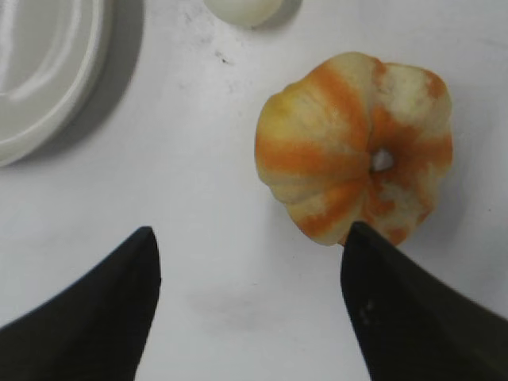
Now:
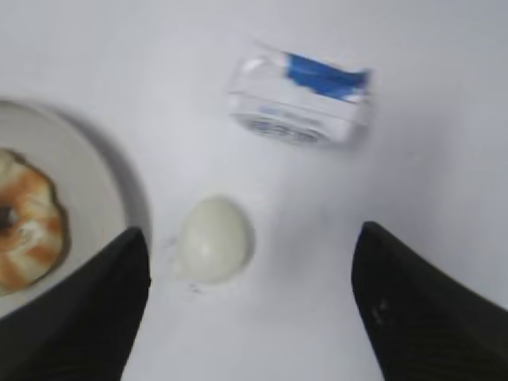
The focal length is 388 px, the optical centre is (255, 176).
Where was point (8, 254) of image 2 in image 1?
out of view
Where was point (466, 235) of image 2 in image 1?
out of view
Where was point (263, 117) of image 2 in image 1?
out of view
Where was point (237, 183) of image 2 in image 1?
out of view
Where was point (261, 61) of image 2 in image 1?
out of view
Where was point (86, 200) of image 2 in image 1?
out of view
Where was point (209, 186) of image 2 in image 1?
out of view
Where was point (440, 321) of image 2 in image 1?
on the gripper
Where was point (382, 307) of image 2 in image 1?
on the gripper
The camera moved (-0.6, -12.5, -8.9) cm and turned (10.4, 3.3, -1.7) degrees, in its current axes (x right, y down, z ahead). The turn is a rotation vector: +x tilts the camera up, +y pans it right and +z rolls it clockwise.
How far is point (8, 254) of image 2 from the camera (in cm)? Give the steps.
Match in image 1: out of view, so can't triangulate
Estimated depth ≈ 26.5 cm
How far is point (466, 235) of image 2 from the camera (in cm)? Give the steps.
Match in image 1: out of view, so can't triangulate
Estimated depth ≈ 27.3 cm
